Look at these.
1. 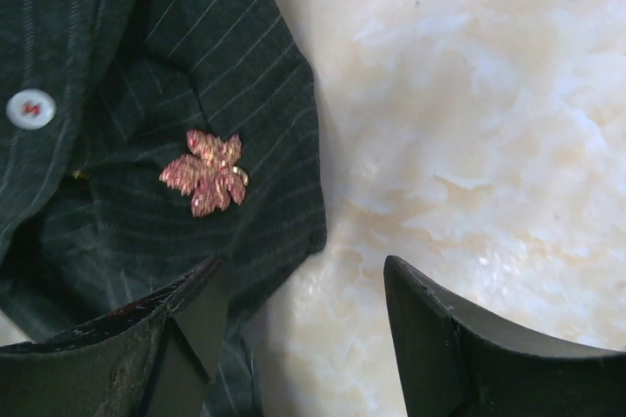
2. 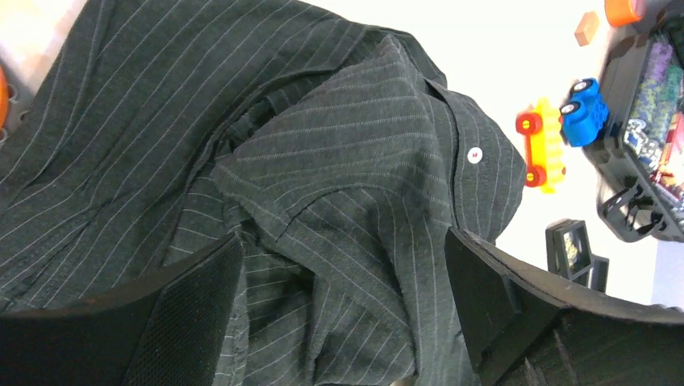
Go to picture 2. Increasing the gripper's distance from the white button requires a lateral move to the left.
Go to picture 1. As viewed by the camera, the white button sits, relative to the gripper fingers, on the left.
